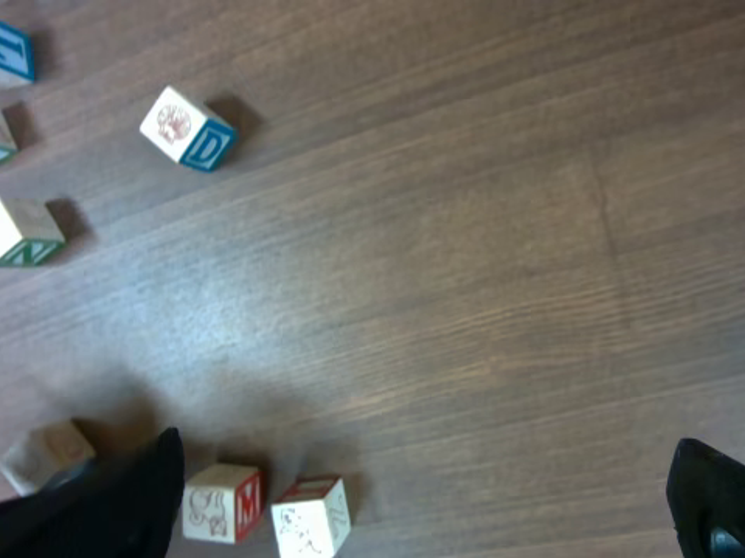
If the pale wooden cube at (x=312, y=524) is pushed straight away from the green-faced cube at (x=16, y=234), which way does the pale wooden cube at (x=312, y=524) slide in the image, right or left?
Right
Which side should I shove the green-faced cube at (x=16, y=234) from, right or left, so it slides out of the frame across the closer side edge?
Right
